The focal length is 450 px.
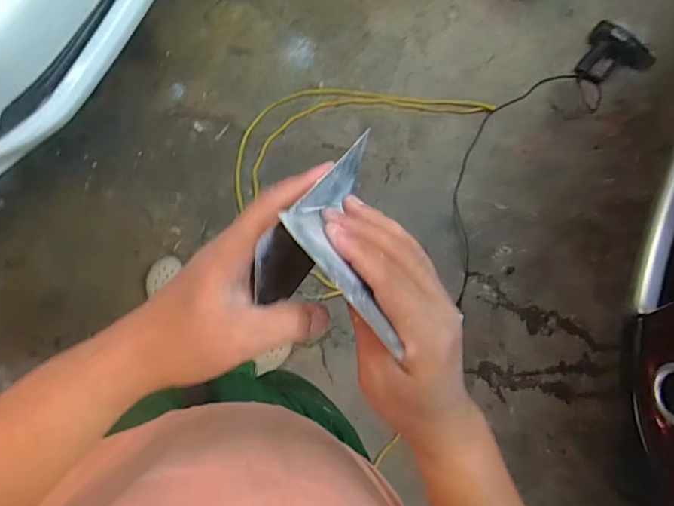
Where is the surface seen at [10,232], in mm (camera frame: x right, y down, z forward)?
(-954, -59, 1310)

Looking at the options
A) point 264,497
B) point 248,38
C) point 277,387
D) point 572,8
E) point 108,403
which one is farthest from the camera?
point 572,8

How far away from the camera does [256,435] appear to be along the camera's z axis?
353 mm

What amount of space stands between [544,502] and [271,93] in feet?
5.754

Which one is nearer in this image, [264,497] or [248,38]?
[264,497]

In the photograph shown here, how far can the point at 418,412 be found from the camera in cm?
27.5

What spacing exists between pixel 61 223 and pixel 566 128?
161.1cm

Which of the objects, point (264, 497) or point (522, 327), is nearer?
point (264, 497)

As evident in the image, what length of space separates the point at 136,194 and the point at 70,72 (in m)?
0.430

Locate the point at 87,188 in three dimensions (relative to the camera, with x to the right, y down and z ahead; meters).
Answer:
(-0.747, -0.194, 1.350)

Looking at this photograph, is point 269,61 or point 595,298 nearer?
point 269,61

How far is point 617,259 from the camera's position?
5.171ft

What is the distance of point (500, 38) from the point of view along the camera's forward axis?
1567 mm

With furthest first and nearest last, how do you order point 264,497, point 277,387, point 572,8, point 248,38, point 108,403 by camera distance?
point 572,8, point 248,38, point 277,387, point 264,497, point 108,403

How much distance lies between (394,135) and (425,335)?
4.319ft

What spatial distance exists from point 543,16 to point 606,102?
1.243 feet

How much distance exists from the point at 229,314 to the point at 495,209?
4.694 ft

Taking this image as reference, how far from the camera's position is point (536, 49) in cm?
156.7

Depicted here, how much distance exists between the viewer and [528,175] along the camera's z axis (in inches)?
60.26

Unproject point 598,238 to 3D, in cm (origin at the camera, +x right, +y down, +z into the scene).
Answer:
(94.5, -5.1, 166.3)

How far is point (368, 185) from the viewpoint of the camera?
4.871ft

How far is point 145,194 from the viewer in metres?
1.394

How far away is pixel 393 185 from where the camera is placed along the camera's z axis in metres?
1.480
